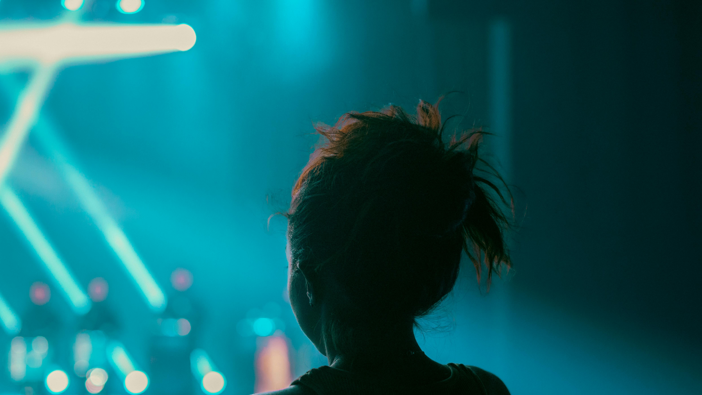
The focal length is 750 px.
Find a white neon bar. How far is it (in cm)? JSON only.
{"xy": [23, 222], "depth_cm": 369.4}
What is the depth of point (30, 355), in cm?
318.0
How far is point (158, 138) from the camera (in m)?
3.694
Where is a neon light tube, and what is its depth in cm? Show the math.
Position in the image: (102, 217)
Opposite edges: (37, 122), (163, 309)
Size in the image = sqrt((163 - 37)^2 + (309 - 122)^2) = 225 px
Actual size ≈ 112.4 cm
Distance from the camera = focal length * actual size / size in the image = 750 * 112.4 / 225 = 374.7 cm
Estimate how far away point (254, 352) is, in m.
3.267
